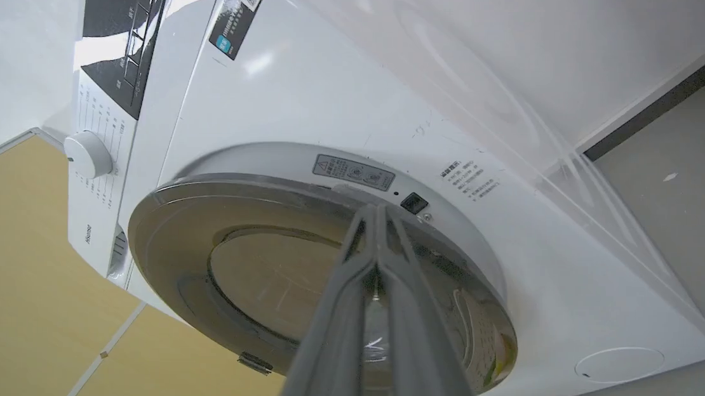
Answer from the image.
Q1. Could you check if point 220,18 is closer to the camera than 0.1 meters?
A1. Nope

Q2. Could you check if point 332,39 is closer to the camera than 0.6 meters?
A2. Yep

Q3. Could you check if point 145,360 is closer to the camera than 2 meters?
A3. Yep

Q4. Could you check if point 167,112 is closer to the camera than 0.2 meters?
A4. Nope

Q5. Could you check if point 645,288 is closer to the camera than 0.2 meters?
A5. Nope

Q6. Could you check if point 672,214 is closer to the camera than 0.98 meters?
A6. Yep

